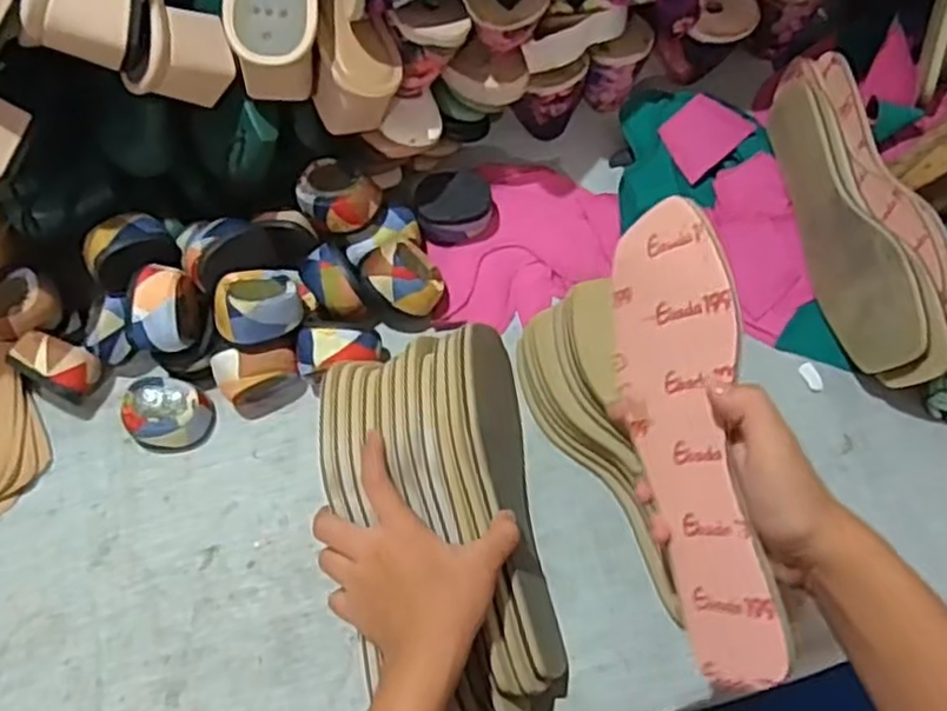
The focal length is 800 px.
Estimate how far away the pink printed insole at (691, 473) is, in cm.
40.8
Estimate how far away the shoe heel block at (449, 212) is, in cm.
65.4
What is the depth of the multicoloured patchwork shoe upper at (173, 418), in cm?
60.3
